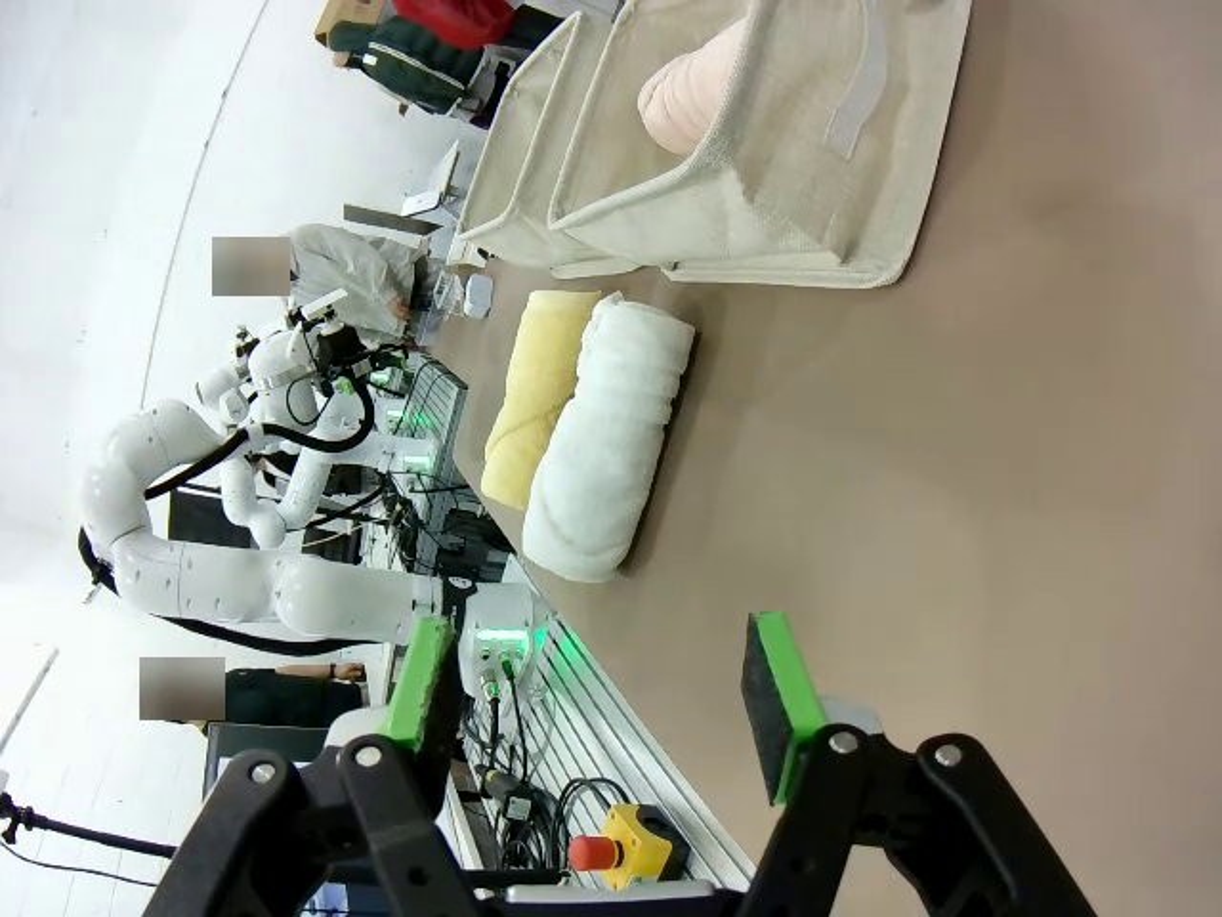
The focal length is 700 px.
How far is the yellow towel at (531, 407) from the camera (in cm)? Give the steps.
Real size ≈ 20.8 cm
Edges: (505, 503), (564, 293)
Apparent size = √((564 − 505)² + (503 − 293)²) = 218 px
Depth = focal length × real size / apparent size = 700 × 20.8 / 218 = 66.8 cm
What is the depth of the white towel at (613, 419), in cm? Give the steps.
Real size ≈ 20.4 cm
Edges: (561, 574), (652, 308)
Apparent size = √((652 − 561)² + (574 − 308)²) = 281 px
Depth = focal length × real size / apparent size = 700 × 20.4 / 281 = 50.8 cm
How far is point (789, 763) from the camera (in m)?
0.108
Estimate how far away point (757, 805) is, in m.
0.348
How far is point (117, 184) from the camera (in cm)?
294.3
